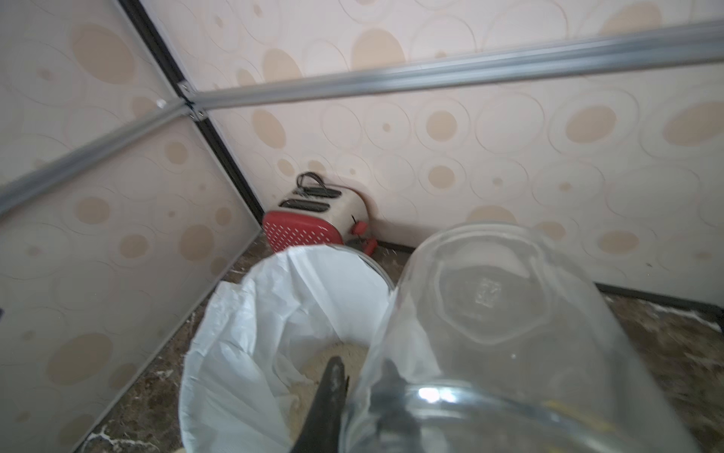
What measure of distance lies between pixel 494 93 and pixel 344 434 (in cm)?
48.7

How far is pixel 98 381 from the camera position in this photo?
608 millimetres

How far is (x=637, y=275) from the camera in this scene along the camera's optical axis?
0.515 m

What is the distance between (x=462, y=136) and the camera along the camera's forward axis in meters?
0.485

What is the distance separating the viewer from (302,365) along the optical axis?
498 mm

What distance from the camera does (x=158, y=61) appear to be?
2.061ft

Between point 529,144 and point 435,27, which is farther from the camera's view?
point 529,144

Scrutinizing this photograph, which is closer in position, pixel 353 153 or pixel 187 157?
pixel 353 153

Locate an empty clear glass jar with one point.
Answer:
(510, 314)

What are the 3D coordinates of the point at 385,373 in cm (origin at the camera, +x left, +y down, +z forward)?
(-0.7, 3.6, 6.6)

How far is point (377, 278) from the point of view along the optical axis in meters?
0.340

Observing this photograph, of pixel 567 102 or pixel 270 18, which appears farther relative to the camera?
pixel 270 18

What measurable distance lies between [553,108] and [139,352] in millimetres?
1058

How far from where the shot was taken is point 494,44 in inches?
14.74

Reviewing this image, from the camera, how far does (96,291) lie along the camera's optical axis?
584 mm

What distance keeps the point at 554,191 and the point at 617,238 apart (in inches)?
5.93

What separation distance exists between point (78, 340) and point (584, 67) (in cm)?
104.8

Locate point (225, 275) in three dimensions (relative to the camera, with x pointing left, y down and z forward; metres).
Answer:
(0.428, 0.148, 0.799)
